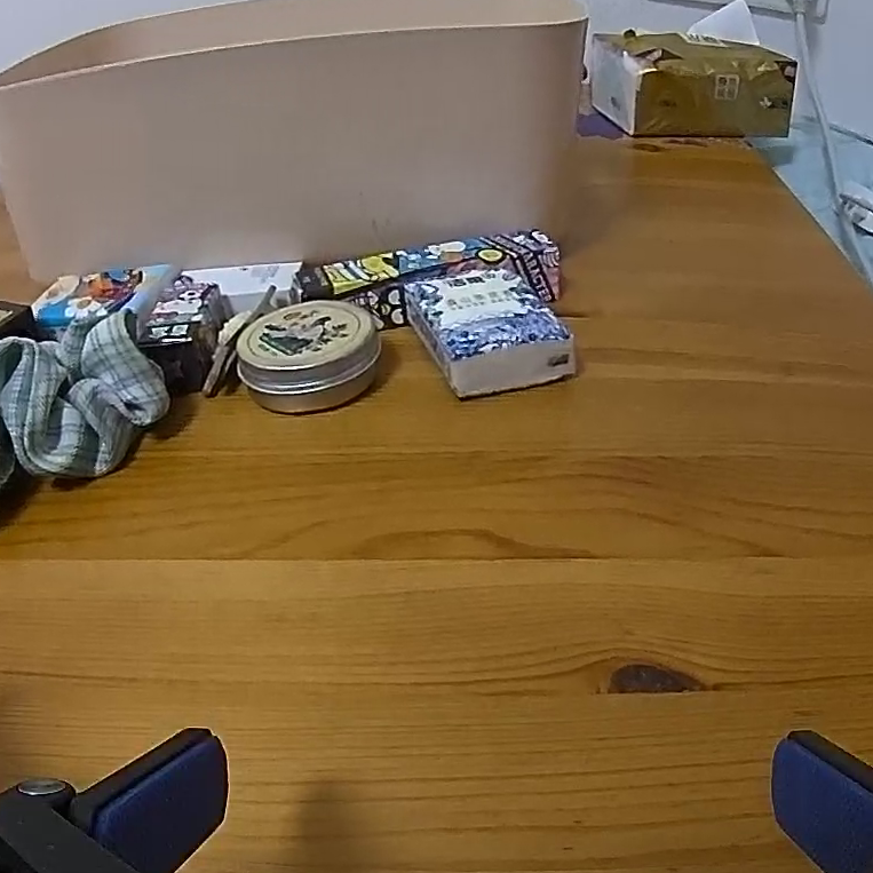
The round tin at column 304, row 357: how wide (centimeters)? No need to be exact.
Roughly 5 cm.

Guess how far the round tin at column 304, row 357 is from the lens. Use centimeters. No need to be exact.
About 29 cm from the camera.

